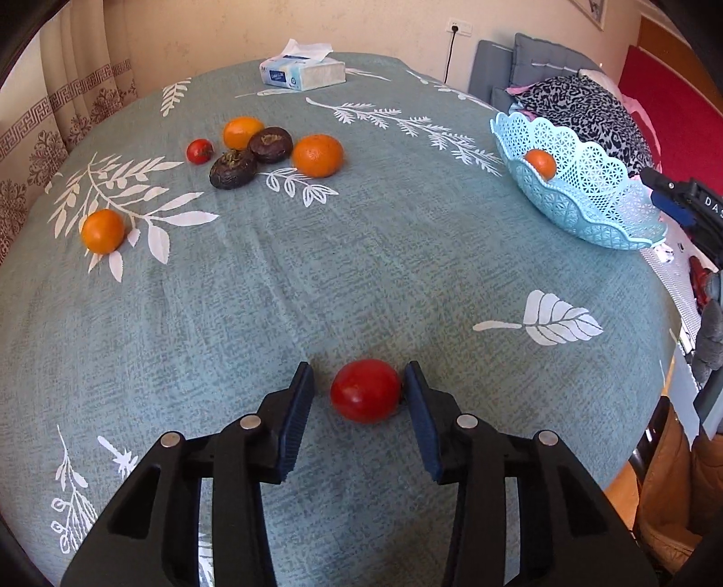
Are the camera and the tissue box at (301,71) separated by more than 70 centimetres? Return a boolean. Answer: False
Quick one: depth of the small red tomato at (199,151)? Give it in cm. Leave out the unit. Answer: 20.8
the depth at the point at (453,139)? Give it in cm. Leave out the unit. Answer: 27.0
